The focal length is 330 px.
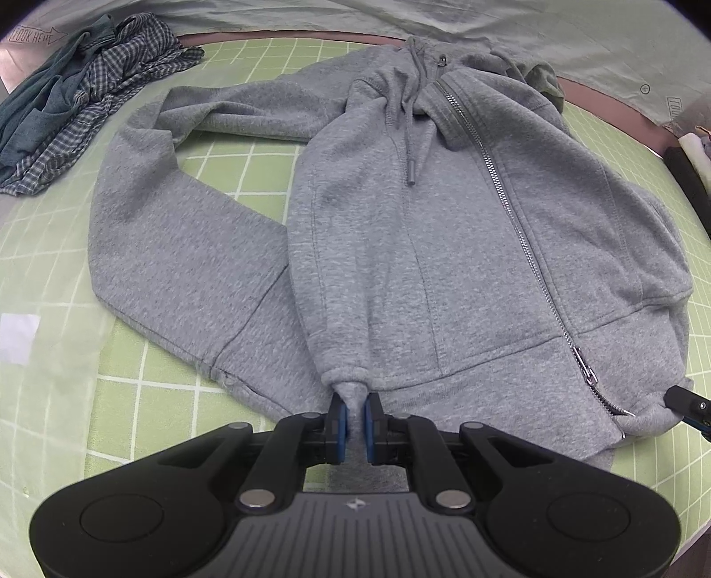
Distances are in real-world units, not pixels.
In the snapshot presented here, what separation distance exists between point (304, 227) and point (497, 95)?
210 millimetres

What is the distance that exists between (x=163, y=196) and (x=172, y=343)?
117 millimetres

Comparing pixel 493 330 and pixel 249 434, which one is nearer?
pixel 249 434

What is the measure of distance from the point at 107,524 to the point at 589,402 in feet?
0.720

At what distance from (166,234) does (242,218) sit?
5.4 centimetres

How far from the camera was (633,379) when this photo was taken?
0.170 meters

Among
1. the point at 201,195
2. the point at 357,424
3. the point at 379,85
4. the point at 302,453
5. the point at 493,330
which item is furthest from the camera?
the point at 379,85

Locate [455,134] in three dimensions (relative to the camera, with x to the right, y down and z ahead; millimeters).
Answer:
(86, -162, 241)

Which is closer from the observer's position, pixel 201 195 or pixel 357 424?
pixel 357 424

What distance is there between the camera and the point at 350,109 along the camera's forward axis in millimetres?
238

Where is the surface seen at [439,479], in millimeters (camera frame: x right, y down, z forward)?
(19, 34, 67)

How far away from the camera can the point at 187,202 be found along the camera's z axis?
0.668ft

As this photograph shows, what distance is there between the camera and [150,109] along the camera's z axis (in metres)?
0.190

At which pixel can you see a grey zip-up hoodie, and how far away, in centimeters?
(444, 248), 20.2 centimeters

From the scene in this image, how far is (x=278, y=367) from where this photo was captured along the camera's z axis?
16.5cm

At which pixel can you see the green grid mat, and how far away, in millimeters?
(133, 400), 151 millimeters

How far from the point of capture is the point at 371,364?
160mm

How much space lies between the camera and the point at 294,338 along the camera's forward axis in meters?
0.173

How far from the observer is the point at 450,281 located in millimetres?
192
